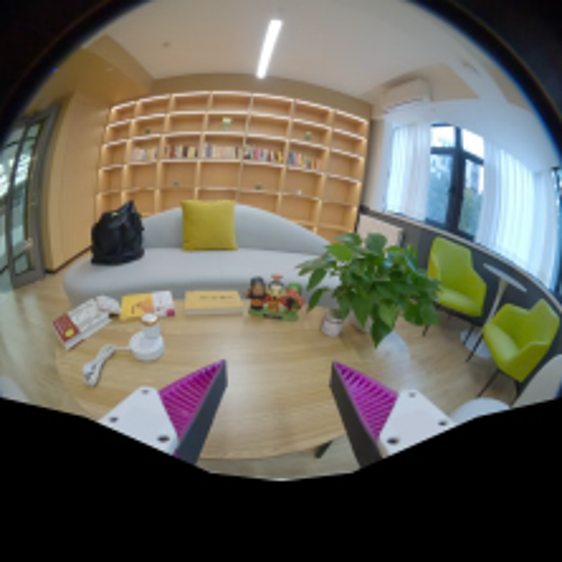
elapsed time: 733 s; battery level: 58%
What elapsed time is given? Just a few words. 733 s
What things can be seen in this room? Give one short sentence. There is a sofa with a yellow cushion and a black bag, a wooden table with books, figurines and a leafy plant, green chairs, and a large bookshelf.
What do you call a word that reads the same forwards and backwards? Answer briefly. A palindrome
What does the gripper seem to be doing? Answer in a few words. Reaching over a table, jaws open
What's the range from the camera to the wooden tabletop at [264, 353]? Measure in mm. Approx. 583 mm.
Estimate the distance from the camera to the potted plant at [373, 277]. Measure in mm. Approx. 597 mm.
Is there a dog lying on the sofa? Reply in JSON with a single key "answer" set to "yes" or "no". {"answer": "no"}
